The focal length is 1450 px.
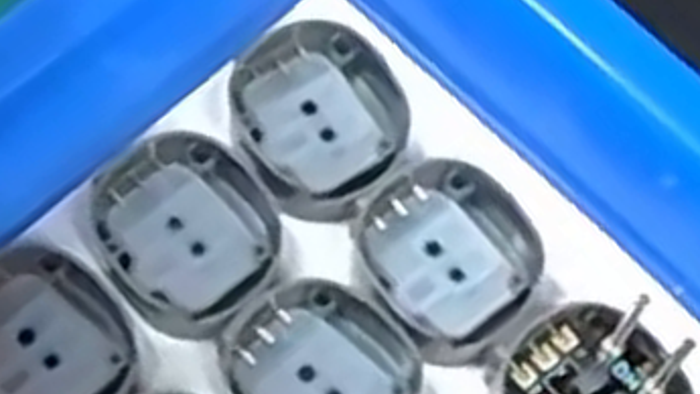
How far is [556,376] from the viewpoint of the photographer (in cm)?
20.9

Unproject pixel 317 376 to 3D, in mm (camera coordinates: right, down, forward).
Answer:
(-5, 26, 209)

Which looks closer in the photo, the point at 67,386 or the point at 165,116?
the point at 67,386

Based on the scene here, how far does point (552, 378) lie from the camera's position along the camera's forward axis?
209 mm

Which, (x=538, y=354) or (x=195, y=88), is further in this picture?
(x=195, y=88)

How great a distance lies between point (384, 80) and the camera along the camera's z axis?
22.9 centimetres

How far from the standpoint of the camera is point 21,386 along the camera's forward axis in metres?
0.206

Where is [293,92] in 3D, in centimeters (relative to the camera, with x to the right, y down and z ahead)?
(-0.9, -1.6, 22.7)

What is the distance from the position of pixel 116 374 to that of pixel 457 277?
0.171 feet

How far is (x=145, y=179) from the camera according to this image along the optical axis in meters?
0.220

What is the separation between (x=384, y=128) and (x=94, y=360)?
5.7 centimetres

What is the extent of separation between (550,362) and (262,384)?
0.137 feet

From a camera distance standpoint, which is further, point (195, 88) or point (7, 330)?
point (195, 88)

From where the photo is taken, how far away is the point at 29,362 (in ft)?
0.680

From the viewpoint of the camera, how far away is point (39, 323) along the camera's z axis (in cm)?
20.9

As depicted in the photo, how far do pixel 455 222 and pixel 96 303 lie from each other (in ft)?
0.181

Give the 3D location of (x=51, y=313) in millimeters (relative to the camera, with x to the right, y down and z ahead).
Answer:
(-44, 17, 210)

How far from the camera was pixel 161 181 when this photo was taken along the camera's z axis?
0.220 m

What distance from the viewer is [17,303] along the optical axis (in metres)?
0.210

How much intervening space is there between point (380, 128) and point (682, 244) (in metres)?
0.050
